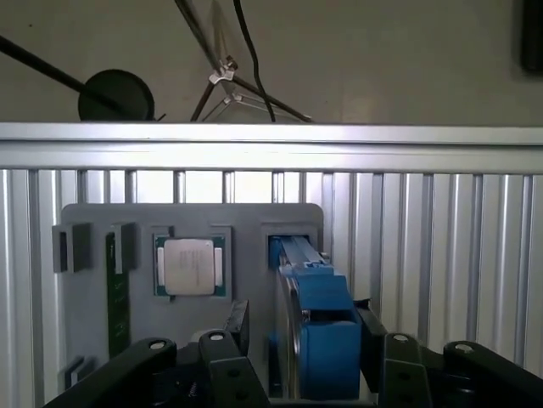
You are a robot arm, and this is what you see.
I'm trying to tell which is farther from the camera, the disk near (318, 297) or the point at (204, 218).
the point at (204, 218)
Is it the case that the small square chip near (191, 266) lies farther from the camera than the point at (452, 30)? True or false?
false
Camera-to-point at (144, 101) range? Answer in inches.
40.0in
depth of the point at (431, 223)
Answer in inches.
10.7in
